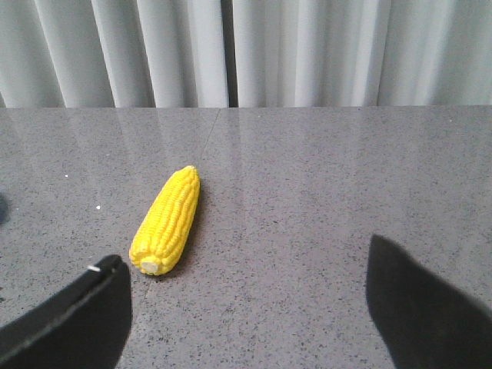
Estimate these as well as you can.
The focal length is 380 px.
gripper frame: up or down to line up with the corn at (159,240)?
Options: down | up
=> down
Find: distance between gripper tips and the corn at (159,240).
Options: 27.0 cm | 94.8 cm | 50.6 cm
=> 27.0 cm
